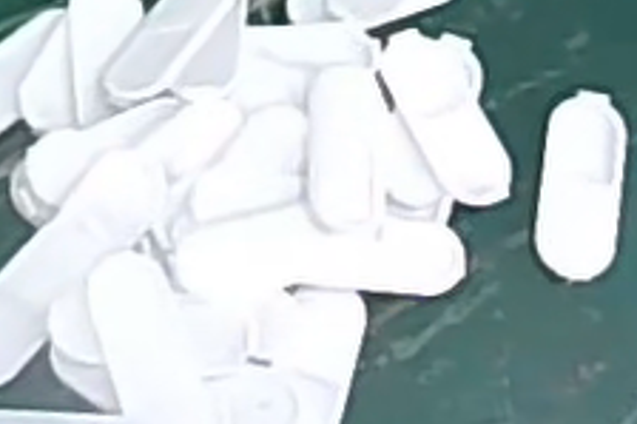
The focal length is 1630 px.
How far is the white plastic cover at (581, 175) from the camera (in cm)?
42.3
